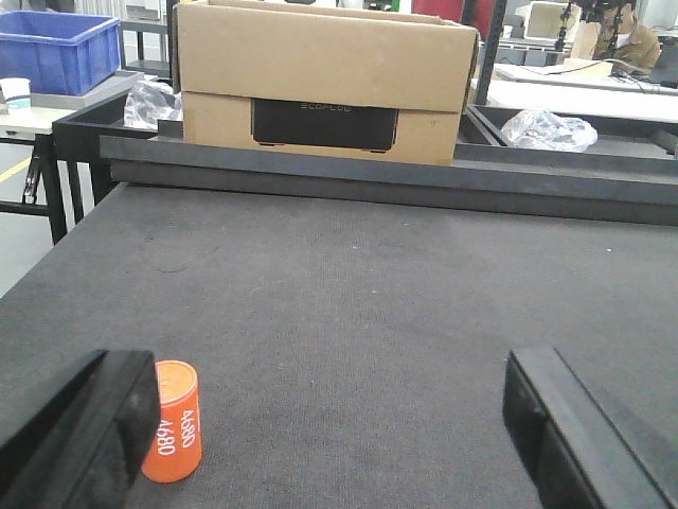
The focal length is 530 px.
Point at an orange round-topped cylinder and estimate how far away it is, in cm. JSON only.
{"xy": [175, 455], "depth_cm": 38.7}
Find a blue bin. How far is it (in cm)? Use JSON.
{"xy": [67, 53], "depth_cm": 138.4}
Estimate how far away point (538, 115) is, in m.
1.683
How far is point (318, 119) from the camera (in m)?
0.876
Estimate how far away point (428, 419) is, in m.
0.477
